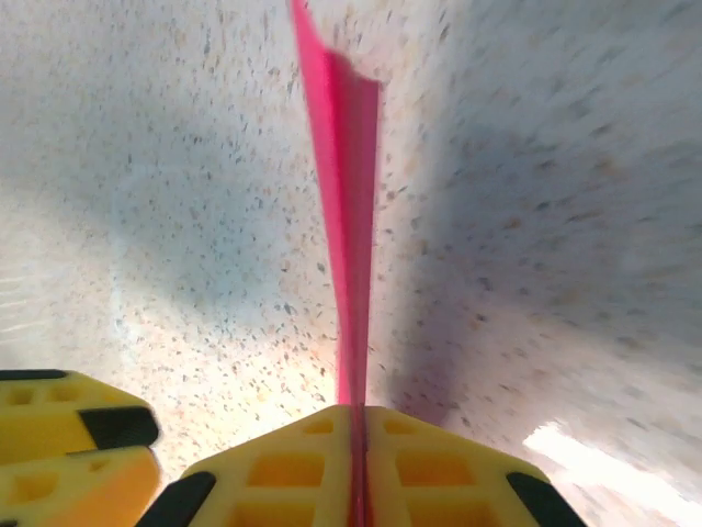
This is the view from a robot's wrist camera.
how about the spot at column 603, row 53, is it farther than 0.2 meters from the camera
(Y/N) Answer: N
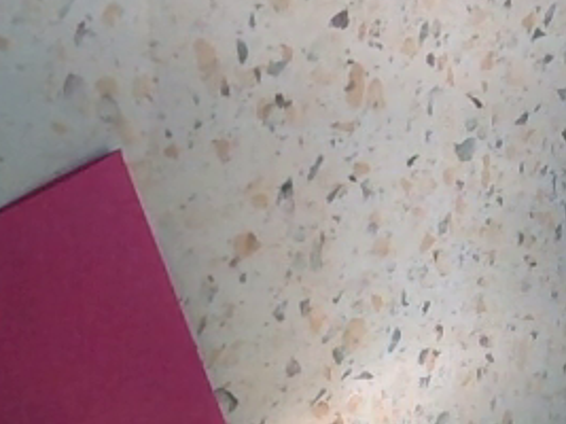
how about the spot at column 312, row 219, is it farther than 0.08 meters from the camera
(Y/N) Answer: Y
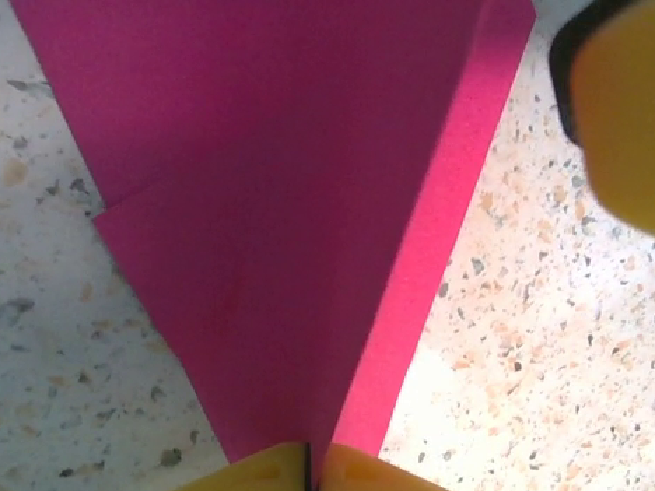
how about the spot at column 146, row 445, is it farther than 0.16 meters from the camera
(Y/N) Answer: N
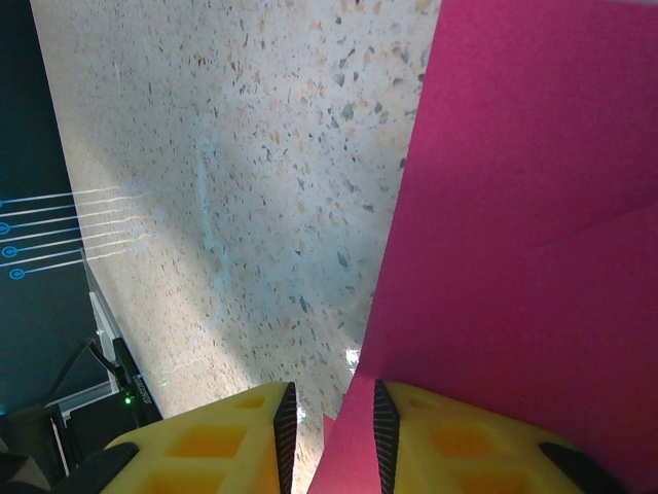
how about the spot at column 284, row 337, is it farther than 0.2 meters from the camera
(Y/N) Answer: N
